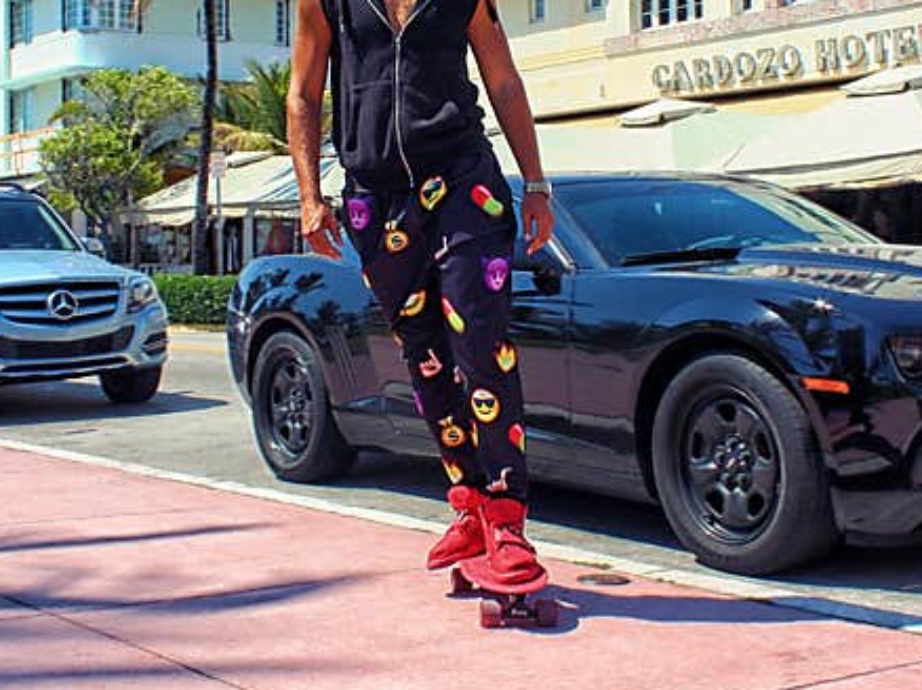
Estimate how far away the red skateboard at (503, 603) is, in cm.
448.4
